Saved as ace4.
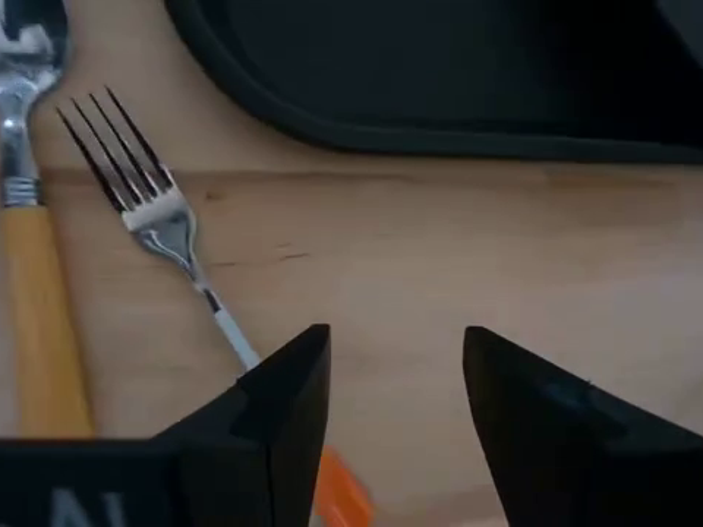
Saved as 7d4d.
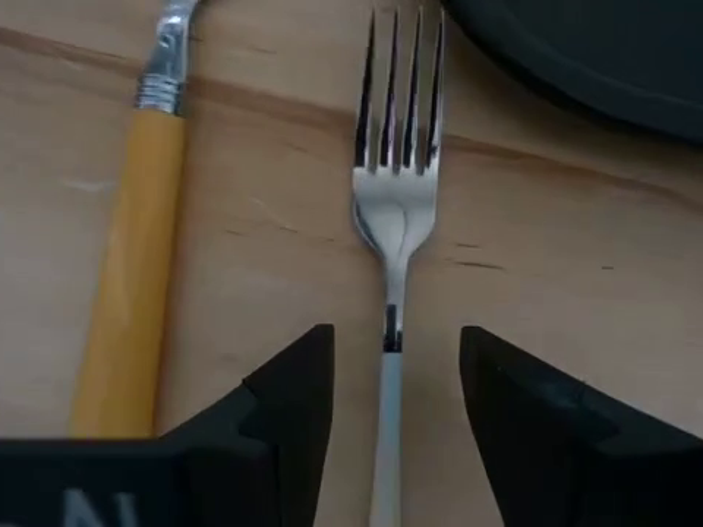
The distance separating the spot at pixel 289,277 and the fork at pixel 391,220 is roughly 2.8 centimetres.
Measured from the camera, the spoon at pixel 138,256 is 10.6 centimetres away.
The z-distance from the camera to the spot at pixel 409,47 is 11.8 centimetres.
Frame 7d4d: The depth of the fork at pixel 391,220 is 11.1 centimetres.
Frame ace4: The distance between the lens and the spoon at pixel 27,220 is 14.0 centimetres.
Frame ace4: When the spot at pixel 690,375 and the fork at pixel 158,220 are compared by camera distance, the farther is the spot at pixel 690,375.
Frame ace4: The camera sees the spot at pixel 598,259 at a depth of 21.2 centimetres.
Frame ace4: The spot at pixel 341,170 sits 17.7 centimetres from the camera.
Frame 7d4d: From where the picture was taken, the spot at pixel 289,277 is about 11.4 centimetres away.
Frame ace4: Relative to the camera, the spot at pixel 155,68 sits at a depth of 15.9 centimetres.
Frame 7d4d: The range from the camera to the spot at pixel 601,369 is 11.5 centimetres.
